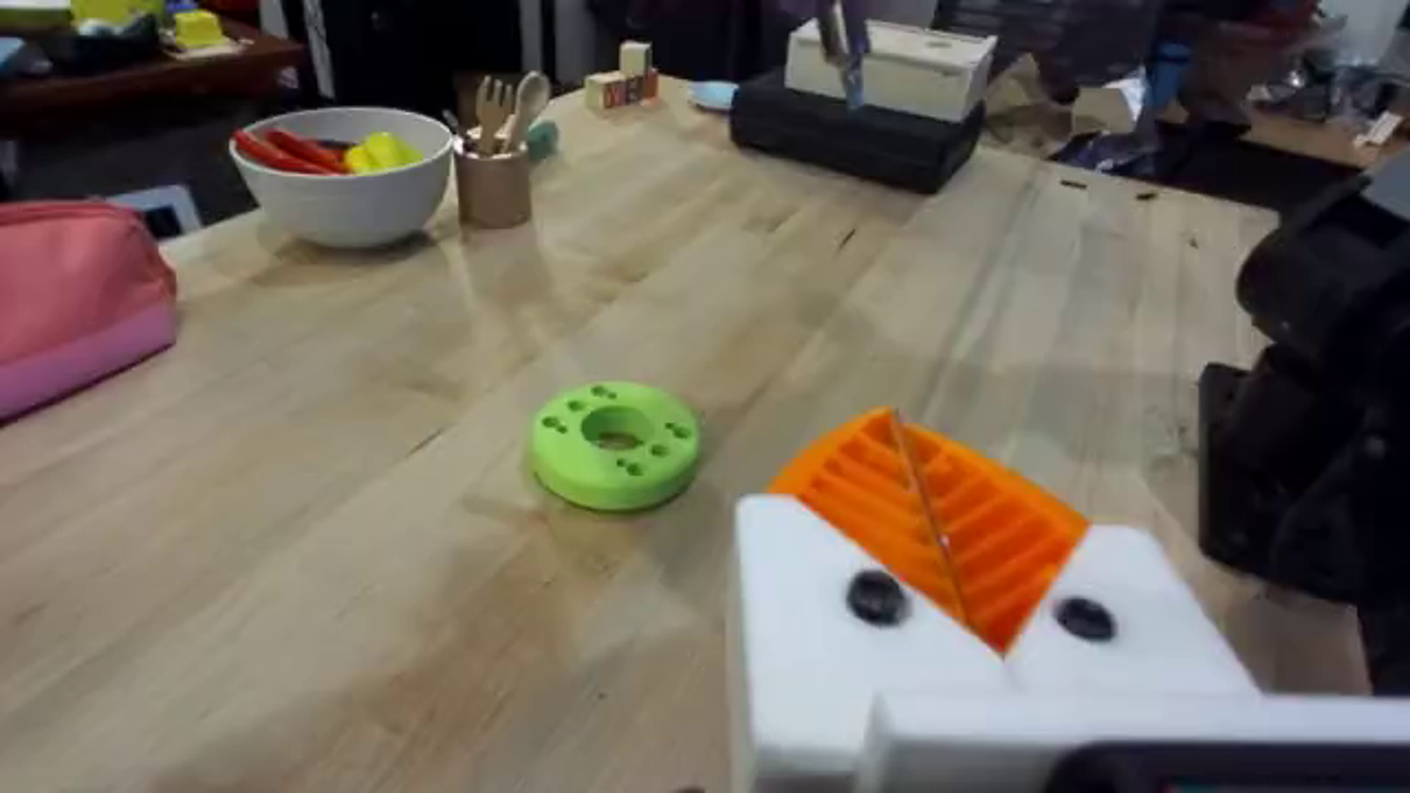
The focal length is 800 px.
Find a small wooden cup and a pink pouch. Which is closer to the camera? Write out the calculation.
Small wooden cup: at (492, 177), depth ~ 62.4 cm
Pink pouch: at (84, 274), depth ~ 43.9 cm
Compare the depths: 43.9 < 62.4
Closer to the camera: pink pouch
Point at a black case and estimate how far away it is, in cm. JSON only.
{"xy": [904, 150], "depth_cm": 76.6}
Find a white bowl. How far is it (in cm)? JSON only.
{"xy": [360, 210], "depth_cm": 55.5}
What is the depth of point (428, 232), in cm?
63.6
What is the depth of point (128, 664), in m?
0.313
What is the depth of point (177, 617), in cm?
33.1
